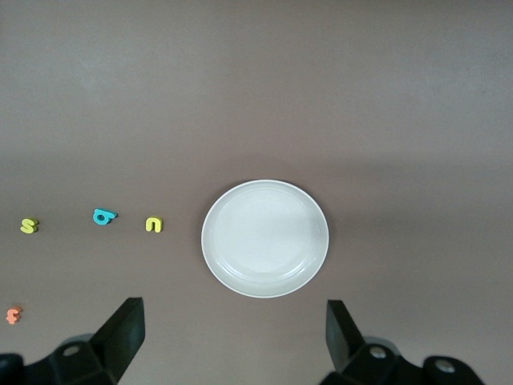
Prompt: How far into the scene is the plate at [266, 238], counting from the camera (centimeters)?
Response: 50.2 centimeters

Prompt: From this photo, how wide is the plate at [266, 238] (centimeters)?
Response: 19.6 centimeters

